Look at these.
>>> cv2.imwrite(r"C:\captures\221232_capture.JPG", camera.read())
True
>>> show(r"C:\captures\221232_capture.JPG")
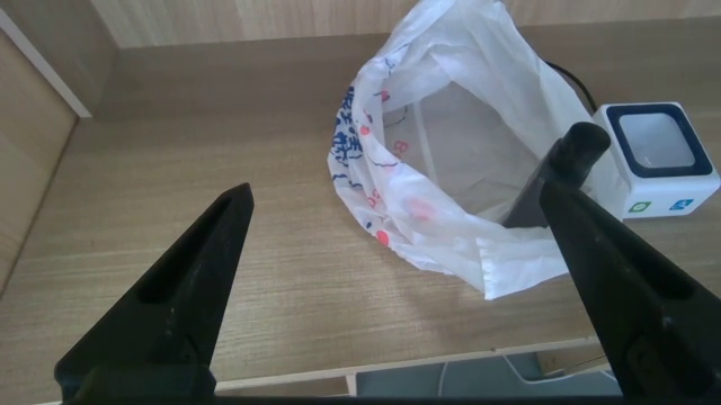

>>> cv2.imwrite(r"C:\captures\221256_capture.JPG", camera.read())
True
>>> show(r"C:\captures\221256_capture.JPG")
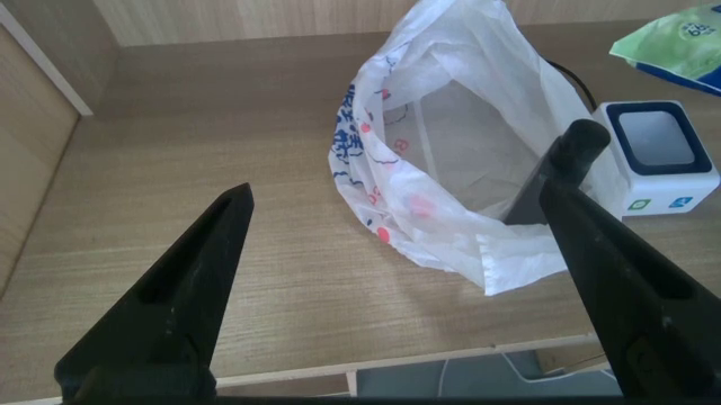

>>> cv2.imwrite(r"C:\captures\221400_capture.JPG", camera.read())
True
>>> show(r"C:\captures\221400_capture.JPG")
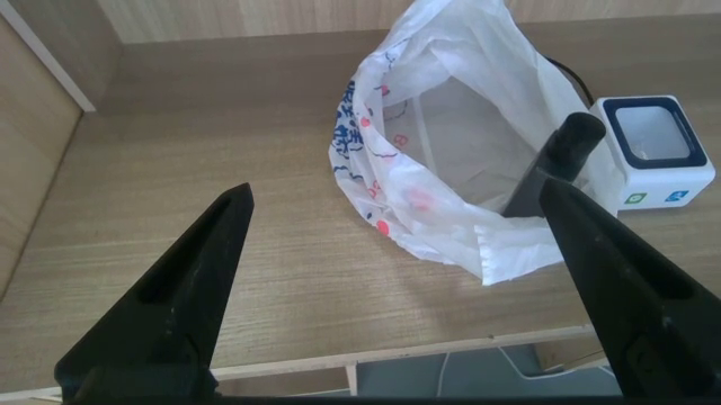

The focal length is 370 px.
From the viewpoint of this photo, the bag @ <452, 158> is 17 inches away.
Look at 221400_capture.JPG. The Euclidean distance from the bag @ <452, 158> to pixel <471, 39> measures 5 inches.
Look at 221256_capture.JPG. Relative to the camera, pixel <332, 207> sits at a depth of 15 inches.
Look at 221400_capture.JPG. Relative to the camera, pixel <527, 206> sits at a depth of 13 inches.
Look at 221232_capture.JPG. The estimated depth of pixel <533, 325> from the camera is 13 inches.
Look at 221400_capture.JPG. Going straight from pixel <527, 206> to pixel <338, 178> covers 7 inches.
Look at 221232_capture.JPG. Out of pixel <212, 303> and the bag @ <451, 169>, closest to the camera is pixel <212, 303>.
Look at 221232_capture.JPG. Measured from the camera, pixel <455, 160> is 17 inches away.
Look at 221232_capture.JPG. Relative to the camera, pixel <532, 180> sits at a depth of 13 inches.
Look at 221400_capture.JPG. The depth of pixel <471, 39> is 17 inches.
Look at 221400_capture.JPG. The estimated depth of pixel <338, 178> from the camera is 15 inches.
